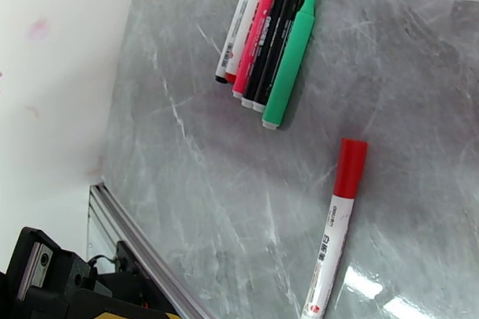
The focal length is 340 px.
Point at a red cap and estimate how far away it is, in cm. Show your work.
Pixel: (352, 157)
Edge pixels: (345, 198), (355, 140)
Apparent span = sqrt((355 - 345)^2 + (198 - 140)^2) = 59 px
Physical span ≈ 3.7 cm
Distance from the camera = focal length * physical span / apparent span = 340 * 3.7 / 59 = 21.3 cm
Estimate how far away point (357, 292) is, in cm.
20.9
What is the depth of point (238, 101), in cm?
31.0
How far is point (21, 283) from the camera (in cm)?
11.8
